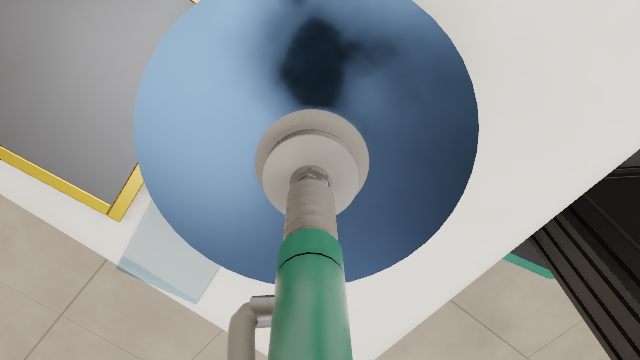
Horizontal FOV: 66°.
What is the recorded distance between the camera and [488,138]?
0.807ft

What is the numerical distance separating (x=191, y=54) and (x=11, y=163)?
0.461 ft

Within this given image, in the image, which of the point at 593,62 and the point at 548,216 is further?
the point at 548,216

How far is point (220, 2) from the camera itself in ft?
0.529

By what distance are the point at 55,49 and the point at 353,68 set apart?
14.2cm

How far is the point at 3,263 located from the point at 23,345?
27.3cm

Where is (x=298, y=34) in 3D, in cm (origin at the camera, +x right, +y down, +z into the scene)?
(-0.7, -4.9, 16.7)

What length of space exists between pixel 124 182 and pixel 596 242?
2.049ft

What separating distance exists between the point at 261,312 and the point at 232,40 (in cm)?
9.6

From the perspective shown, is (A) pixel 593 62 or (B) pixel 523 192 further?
(B) pixel 523 192

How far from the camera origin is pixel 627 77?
0.762 ft

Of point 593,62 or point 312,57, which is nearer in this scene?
point 312,57

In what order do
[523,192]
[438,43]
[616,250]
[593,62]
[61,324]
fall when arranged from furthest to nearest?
[61,324]
[616,250]
[523,192]
[593,62]
[438,43]

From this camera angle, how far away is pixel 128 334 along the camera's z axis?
1313 millimetres

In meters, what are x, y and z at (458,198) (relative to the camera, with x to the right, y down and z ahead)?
(0.056, 0.007, 0.198)

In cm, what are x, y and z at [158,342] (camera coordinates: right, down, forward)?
(-43.7, 44.0, 132.6)

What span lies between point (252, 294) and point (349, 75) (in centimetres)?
16.4

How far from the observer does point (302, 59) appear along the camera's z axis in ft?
0.560

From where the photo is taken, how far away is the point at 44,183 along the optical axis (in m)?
0.256

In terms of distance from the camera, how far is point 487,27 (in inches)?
8.73

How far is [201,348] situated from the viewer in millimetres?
1337

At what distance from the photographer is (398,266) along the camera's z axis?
0.922ft

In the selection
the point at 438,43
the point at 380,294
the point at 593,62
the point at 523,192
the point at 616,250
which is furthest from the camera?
the point at 616,250
